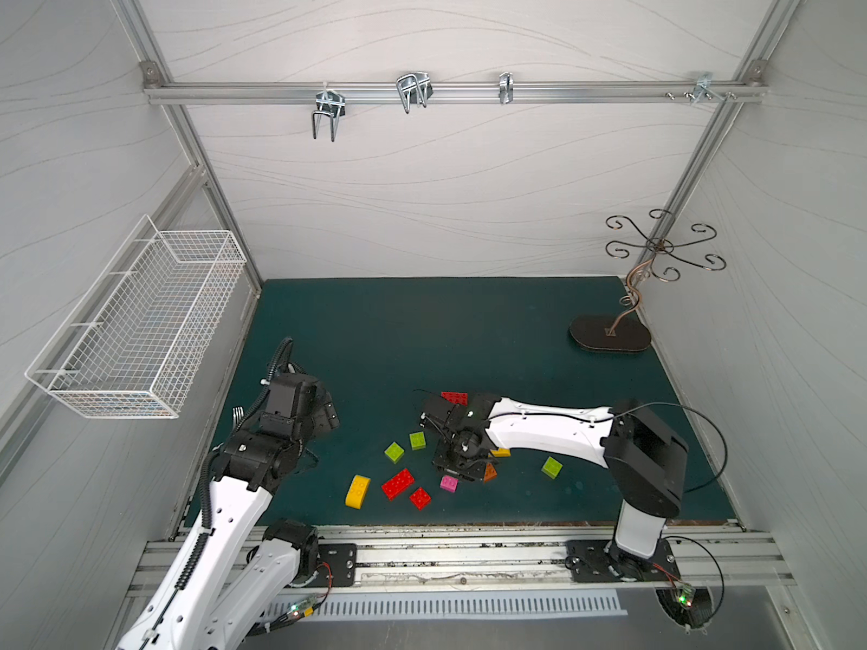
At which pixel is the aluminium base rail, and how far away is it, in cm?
(403, 558), 76.2 cm
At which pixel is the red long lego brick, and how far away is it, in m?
(395, 487), 0.826 m
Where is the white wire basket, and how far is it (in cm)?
(136, 340), 69.9 cm
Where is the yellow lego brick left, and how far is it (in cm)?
(360, 485), 83.2 cm
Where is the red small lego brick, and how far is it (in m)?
(420, 498), 0.813 m
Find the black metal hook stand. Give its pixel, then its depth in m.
(596, 332), 1.100 m
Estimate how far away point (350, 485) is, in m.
0.832
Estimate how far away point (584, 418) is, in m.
0.515
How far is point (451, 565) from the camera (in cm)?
76.6
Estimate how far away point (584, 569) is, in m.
0.743
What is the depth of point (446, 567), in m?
0.763
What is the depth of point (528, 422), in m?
0.561
